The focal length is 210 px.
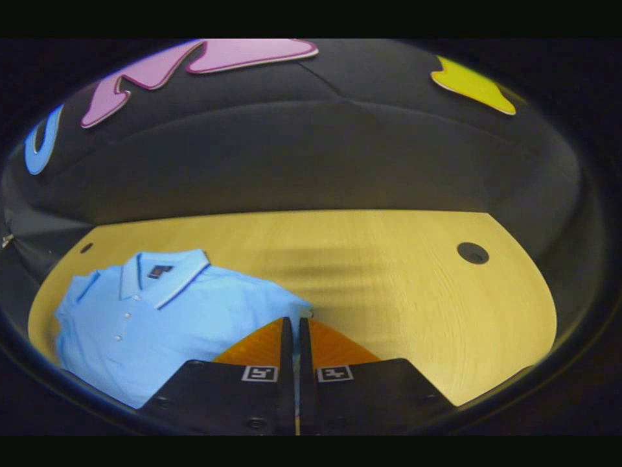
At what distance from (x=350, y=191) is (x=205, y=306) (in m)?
0.314

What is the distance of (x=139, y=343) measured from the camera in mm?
149

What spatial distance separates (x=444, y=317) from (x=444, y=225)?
23.5 centimetres

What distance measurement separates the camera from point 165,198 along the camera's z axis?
35.6 cm

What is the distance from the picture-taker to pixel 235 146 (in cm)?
28.2

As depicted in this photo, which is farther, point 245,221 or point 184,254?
point 245,221

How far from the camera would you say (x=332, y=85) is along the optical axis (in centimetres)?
21.2

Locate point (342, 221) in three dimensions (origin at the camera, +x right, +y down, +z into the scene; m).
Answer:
(0.057, -0.025, 0.371)

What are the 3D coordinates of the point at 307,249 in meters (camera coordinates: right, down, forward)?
(-0.005, 0.027, 0.310)

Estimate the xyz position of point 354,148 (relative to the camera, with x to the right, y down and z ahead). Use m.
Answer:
(0.071, -0.151, 0.296)

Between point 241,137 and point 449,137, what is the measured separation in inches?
13.57

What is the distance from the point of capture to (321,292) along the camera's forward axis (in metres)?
0.239

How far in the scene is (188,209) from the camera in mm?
390

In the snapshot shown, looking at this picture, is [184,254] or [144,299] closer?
[144,299]

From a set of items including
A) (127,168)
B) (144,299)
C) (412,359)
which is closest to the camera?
(412,359)

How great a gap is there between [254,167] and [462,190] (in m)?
0.420

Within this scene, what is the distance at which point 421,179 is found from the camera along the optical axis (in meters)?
0.337

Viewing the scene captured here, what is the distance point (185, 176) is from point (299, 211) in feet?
0.769

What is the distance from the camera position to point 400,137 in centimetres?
27.3

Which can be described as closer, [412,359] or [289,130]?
[412,359]

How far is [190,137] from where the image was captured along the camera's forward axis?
25.2 cm

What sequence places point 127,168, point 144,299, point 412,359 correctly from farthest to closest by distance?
point 127,168
point 144,299
point 412,359

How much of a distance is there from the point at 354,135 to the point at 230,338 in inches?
13.45
